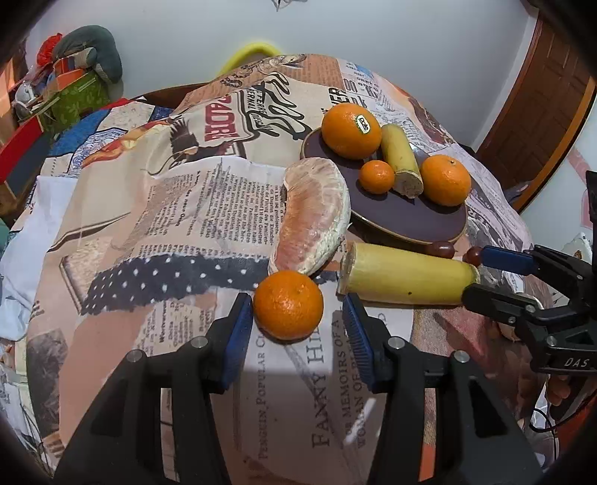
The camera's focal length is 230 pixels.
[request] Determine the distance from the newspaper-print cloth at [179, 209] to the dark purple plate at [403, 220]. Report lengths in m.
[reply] ~0.187 m
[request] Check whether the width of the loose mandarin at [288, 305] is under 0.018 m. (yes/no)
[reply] no
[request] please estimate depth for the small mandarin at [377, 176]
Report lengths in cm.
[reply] ~19.2 cm
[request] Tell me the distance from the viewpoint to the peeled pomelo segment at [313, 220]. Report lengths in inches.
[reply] ~5.7 in
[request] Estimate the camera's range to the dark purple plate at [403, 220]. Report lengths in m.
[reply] ~0.192 m
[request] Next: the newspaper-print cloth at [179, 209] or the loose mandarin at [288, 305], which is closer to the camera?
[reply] the loose mandarin
